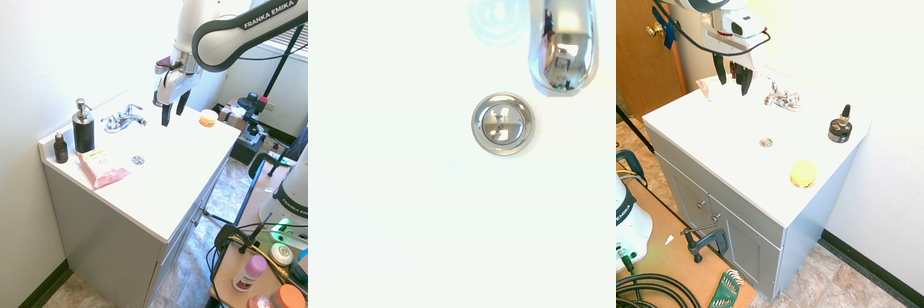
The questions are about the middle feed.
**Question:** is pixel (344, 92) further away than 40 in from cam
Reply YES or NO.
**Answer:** NO.

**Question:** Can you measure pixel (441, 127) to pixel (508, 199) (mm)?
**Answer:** ~89 mm.

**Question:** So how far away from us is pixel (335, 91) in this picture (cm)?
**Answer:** ~45.1 cm.

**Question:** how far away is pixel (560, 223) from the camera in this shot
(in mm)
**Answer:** ~449 mm.

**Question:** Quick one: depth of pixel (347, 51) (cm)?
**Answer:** ~45.4 cm.

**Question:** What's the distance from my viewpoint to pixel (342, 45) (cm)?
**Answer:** ~45.4 cm.

